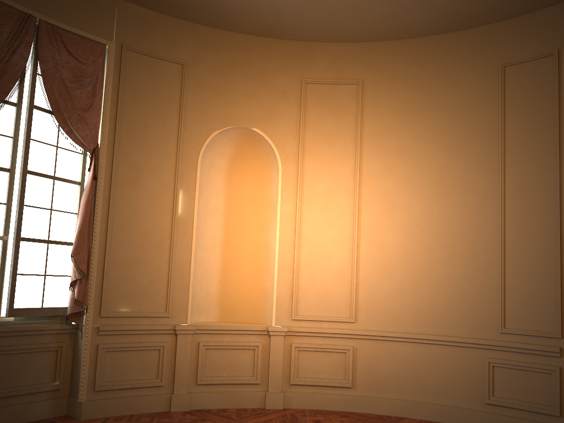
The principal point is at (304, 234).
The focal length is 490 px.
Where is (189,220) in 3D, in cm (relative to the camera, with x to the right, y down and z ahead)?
(-126, -15, 534)

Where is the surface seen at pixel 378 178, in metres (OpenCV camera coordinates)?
(0.84, -0.63, 5.60)

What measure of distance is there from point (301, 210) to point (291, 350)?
1595mm

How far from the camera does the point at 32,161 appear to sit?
4549mm

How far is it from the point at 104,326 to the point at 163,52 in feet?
9.78

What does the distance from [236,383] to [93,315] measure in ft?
5.41

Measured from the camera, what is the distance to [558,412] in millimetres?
4484

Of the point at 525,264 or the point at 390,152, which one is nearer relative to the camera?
the point at 525,264

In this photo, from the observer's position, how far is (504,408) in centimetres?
481

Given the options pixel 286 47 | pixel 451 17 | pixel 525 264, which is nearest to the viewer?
pixel 525 264

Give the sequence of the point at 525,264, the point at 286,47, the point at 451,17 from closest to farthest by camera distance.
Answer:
the point at 525,264 < the point at 451,17 < the point at 286,47

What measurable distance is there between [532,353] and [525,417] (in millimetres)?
609

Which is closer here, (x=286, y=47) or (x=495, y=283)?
(x=495, y=283)

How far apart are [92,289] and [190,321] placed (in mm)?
1083

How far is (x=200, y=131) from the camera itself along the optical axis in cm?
546

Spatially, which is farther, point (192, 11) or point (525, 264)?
point (192, 11)

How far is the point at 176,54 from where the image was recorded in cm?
541

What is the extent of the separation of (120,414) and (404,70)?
15.8 ft

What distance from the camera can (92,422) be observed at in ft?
15.0

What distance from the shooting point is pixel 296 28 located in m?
5.57

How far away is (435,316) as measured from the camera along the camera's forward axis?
524cm

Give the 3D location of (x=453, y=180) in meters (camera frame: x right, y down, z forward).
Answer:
(1.62, -0.58, 5.31)

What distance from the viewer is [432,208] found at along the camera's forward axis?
212 inches
